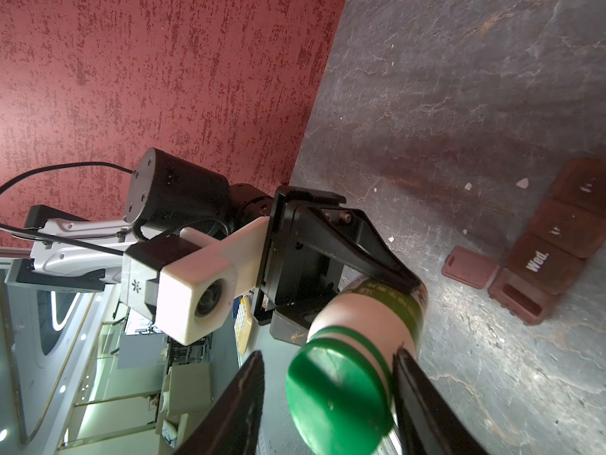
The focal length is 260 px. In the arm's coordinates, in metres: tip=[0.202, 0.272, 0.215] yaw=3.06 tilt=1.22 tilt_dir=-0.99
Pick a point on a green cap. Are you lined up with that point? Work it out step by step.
Green cap: pixel (335, 389)
Spot straight below the gripper: (321, 367)
Error right in the image ≈ 0.004 m
Error up in the image ≈ -0.007 m
Image right, in the arm's axes = (cos(yaw), sin(yaw)) = (cos(3.06), sin(3.06)) = (-0.997, 0.082)
Image up, in the arm's axes = (-sin(yaw), cos(yaw)) = (-0.082, -0.997)
Move = error right * image right + error up * image up = 0.004 * (-0.997, 0.082) + (-0.007) * (-0.082, -0.997) = (-0.003, 0.007) m
New position = tip + move = (0.202, 0.272) + (-0.003, 0.007) = (0.199, 0.279) m
Distance to move = sqrt((-0.003)^2 + 0.007^2) = 0.008 m
Lined up (within 0.02 m)? 0.008 < 0.02, so yes
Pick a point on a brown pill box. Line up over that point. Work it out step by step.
Brown pill box: pixel (575, 229)
Spot straight below the gripper: (321, 367)
Error right in the image ≈ 0.039 m
Error up in the image ≈ 0.068 m
Image right, in the arm's axes = (cos(yaw), sin(yaw)) = (cos(3.06), sin(3.06)) = (-0.997, 0.082)
Image up, in the arm's axes = (-sin(yaw), cos(yaw)) = (-0.082, -0.997)
Move = error right * image right + error up * image up = 0.039 * (-0.997, 0.082) + 0.068 * (-0.082, -0.997) = (-0.044, -0.065) m
New position = tip + move = (0.202, 0.272) + (-0.044, -0.065) = (0.158, 0.207) m
Distance to move = sqrt((-0.044)^2 + (-0.065)^2) = 0.078 m
Lined up to begin with (within 0.02 m)? 0.078 >= 0.02, so no
